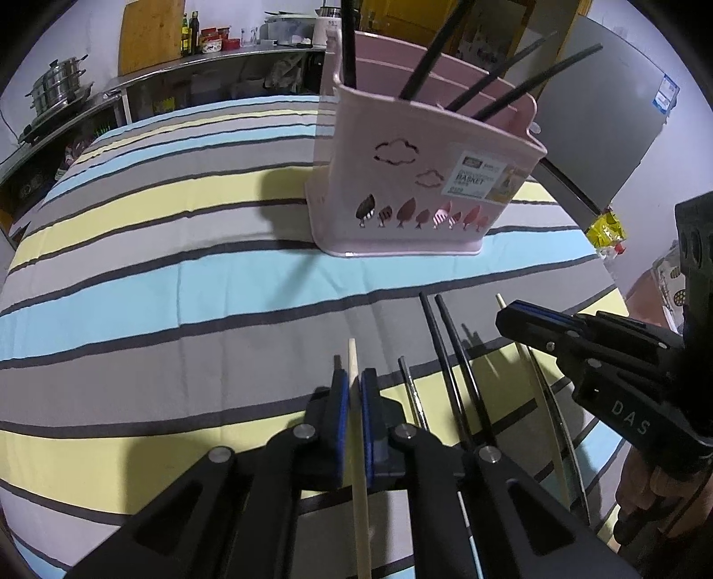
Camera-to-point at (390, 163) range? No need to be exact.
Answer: 131 millimetres.
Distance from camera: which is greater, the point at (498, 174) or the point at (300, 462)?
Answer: The point at (498, 174).
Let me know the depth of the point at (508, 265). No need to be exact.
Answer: 216 millimetres.
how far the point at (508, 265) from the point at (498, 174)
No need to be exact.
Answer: 97 millimetres.
